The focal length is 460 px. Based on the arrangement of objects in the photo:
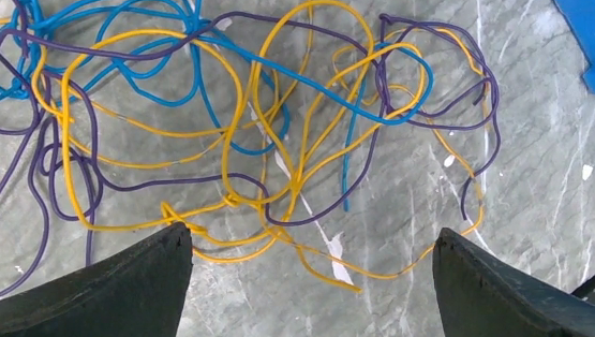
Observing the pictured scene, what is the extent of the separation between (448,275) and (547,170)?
196mm

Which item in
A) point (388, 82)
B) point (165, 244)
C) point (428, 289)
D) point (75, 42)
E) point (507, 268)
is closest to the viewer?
point (507, 268)

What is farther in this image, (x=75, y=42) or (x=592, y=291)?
(x=592, y=291)

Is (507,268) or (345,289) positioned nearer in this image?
(507,268)

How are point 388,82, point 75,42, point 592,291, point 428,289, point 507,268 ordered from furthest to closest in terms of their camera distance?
1. point 592,291
2. point 428,289
3. point 388,82
4. point 75,42
5. point 507,268

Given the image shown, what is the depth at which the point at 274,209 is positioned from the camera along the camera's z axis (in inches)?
9.35

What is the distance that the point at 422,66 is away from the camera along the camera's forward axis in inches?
9.68

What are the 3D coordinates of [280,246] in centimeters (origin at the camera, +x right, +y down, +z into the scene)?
(-0.9, 4.0, 24.2)

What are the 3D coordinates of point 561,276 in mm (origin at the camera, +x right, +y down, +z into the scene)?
(178, 73, 297)

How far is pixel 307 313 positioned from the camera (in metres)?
0.251

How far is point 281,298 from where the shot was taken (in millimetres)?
246

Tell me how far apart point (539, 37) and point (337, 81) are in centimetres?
13.1

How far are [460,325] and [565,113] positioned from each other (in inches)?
8.68

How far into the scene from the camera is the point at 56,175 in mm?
210

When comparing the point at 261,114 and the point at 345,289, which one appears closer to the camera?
the point at 261,114

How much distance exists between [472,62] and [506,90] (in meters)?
0.030

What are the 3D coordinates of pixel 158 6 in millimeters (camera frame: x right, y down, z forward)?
(-61, -71, 210)

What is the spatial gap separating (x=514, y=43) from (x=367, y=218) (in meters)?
0.133

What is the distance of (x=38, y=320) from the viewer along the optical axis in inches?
2.98

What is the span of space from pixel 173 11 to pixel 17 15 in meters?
0.060

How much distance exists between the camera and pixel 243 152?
8.33 inches

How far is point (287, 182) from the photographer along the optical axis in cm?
23.7

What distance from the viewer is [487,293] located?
0.307 feet
